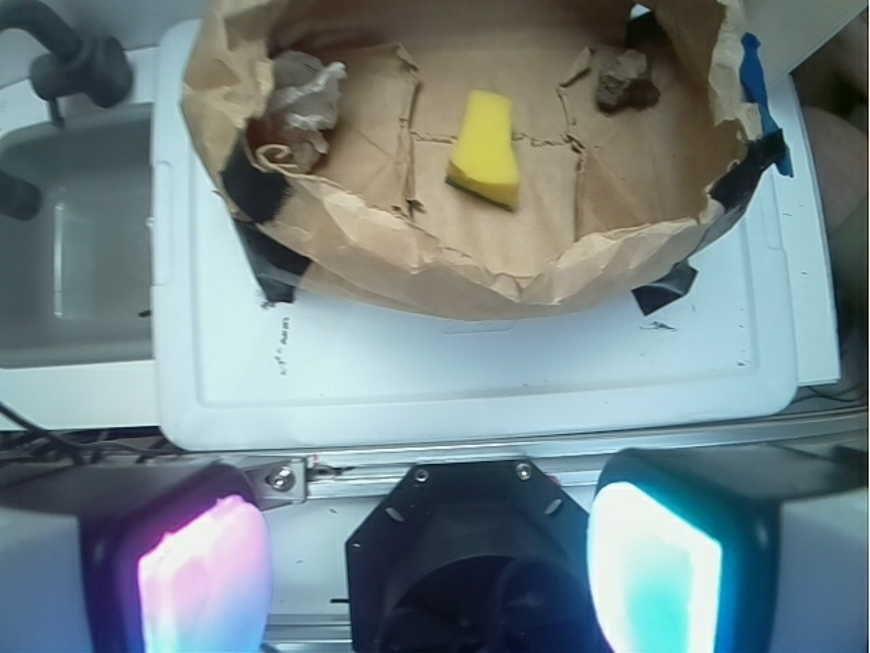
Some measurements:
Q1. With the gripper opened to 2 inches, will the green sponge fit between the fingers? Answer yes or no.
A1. yes

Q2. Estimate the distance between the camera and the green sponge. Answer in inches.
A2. 10.1 inches

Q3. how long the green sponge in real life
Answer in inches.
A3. 2.4 inches

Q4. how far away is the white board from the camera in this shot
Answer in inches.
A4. 10.9 inches

